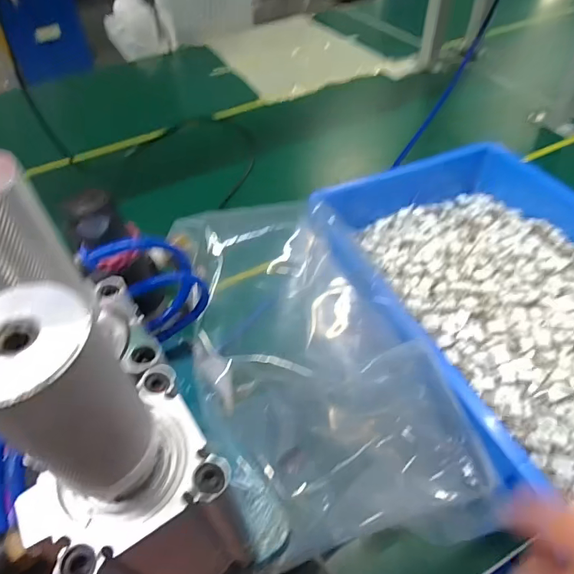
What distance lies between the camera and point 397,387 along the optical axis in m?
0.379

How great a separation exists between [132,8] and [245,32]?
0.314m

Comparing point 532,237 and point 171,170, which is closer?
point 532,237

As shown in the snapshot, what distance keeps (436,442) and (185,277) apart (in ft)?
0.849

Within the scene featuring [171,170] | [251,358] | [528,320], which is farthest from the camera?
[171,170]

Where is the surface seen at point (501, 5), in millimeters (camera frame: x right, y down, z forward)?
(452, -594, 945)

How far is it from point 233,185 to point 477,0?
720mm

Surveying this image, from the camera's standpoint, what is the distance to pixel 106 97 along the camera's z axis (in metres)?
1.305

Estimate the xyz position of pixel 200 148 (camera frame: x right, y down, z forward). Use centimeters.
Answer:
(-14.9, -23.5, 73.6)

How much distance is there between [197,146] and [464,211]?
44.1 centimetres

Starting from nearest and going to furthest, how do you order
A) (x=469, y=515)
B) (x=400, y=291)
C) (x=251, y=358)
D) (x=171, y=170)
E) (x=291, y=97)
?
(x=251, y=358) < (x=469, y=515) < (x=400, y=291) < (x=171, y=170) < (x=291, y=97)

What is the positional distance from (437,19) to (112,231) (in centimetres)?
92.4

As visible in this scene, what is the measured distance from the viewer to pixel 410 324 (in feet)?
1.239

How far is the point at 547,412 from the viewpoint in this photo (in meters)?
0.392

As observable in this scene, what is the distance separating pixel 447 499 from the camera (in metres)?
0.351

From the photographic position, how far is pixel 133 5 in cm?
115.9

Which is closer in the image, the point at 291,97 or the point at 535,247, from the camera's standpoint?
the point at 535,247

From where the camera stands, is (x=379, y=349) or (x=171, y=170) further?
(x=171, y=170)

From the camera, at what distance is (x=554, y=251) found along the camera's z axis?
1.677 feet

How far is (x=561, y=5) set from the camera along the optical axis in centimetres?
86.7

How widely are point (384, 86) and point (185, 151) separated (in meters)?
0.472

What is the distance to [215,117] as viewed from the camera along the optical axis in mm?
876

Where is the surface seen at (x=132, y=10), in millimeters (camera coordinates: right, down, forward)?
(-416, -737, 1159)
